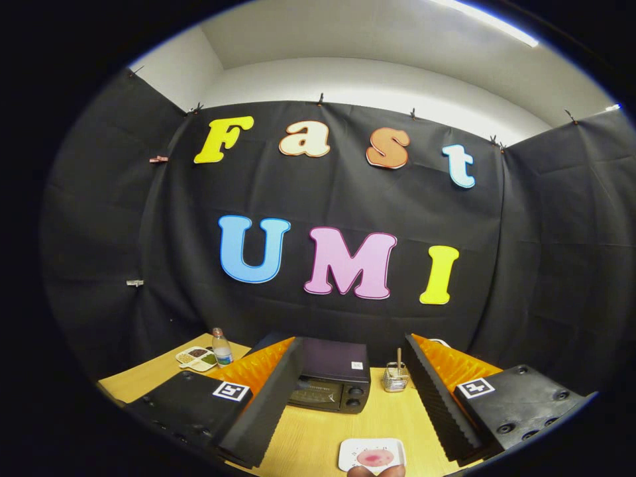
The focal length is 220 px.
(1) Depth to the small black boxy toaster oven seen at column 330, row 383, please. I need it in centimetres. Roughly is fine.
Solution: 39 cm
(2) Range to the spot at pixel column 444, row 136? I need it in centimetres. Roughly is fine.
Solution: 89 cm
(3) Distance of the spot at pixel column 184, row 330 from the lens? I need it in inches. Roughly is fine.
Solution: 33 in
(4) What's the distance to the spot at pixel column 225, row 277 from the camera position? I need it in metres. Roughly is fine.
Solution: 0.87 m
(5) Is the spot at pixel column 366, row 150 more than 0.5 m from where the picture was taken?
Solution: yep
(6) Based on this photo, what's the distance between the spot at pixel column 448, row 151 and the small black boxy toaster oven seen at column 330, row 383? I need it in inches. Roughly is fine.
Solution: 47 in
